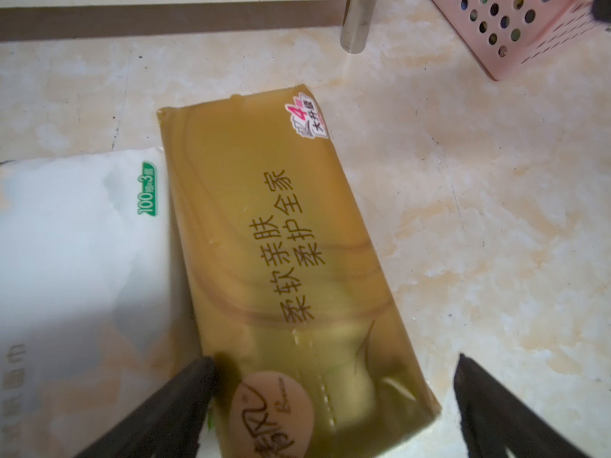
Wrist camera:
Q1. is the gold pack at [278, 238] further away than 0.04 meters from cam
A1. Yep.

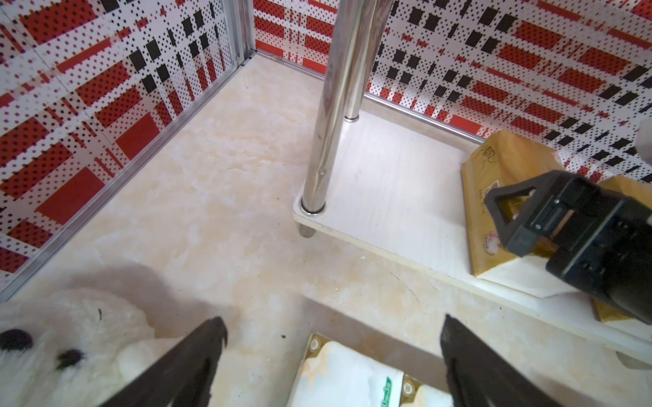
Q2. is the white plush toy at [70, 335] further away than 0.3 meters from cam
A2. Nope.

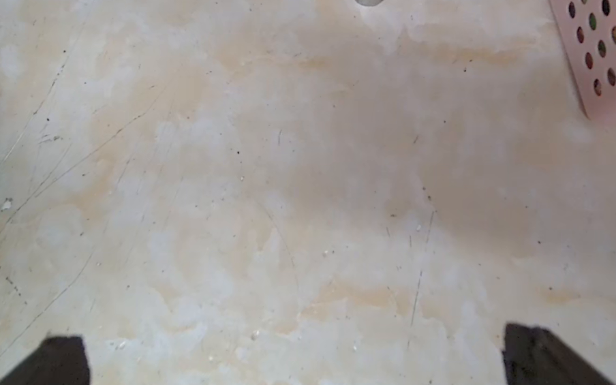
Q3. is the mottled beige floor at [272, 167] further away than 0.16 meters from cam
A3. Yep.

